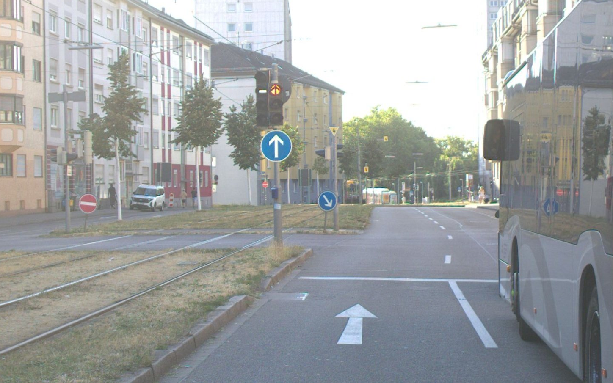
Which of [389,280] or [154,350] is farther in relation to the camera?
[389,280]

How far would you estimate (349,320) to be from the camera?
1652 cm

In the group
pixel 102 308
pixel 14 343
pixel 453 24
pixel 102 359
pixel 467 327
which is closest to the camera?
pixel 102 359

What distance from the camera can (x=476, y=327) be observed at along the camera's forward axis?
52.7 ft

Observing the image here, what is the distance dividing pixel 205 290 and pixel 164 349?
817cm

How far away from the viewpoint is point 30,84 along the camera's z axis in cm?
7723

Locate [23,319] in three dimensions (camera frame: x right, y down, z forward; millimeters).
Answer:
(-3206, 1441, 16386)

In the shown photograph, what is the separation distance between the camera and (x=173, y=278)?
23588mm

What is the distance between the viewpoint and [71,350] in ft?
41.4

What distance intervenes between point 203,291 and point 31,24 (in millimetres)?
59842

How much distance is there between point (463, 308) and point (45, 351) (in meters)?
7.19

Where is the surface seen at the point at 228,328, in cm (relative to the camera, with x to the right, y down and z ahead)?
(-82, 142, 1514)

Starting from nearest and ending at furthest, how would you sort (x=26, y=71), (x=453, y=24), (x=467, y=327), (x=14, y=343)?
(x=14, y=343), (x=467, y=327), (x=453, y=24), (x=26, y=71)

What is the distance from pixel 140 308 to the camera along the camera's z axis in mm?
17445

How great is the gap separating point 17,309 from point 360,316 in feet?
14.0

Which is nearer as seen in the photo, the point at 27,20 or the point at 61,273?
the point at 61,273

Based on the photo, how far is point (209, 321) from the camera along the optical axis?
48.6 ft

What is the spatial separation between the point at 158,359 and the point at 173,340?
1.77m

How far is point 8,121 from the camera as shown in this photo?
7604 cm

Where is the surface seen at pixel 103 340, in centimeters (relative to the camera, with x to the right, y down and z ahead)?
(-185, 135, 1317)

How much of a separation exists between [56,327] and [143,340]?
111 inches

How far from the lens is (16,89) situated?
252ft

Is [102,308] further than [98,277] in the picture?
No
